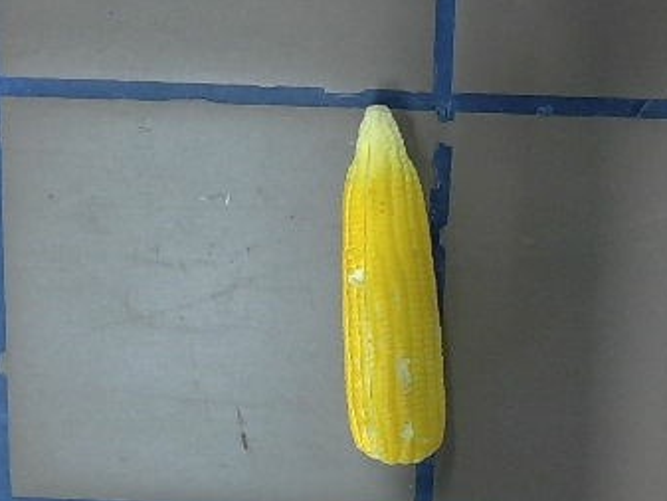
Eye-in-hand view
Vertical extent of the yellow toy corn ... 0.051 m
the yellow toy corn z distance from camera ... 0.450 m
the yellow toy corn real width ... 0.046 m
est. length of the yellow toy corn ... 0.180 m
